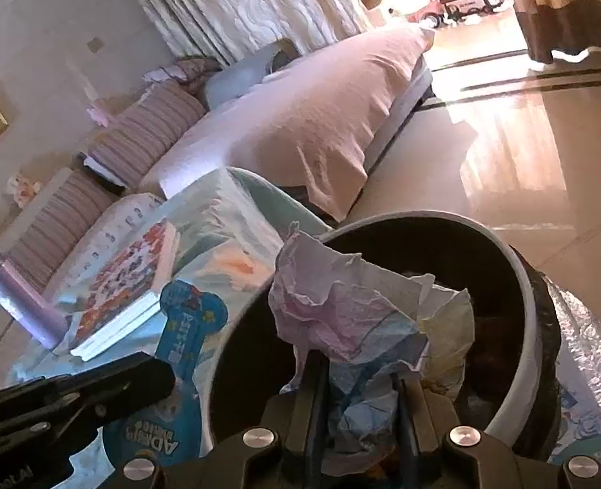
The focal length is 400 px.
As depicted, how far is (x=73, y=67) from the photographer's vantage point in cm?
209.2

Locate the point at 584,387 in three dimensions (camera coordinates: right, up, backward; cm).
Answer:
(27.6, -14.1, -29.8)

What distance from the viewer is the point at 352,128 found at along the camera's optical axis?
1.193 meters

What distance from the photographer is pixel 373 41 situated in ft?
4.673

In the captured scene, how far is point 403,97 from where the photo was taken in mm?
1470

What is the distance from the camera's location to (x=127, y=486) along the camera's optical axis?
6.1 centimetres

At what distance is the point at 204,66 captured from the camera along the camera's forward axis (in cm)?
237.7

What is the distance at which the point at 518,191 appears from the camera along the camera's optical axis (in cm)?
92.7

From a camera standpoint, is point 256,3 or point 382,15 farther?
point 382,15

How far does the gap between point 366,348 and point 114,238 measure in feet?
5.407

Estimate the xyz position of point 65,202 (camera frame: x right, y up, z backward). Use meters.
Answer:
(-1.288, 0.232, -1.879)

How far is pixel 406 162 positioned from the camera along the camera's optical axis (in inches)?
53.09

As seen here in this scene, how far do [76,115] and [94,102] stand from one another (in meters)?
0.152

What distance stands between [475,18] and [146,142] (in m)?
2.456

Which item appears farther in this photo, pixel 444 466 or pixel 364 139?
pixel 364 139

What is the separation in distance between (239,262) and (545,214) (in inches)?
29.98

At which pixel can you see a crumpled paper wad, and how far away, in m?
(347,306), 0.105 m

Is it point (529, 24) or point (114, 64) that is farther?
point (114, 64)
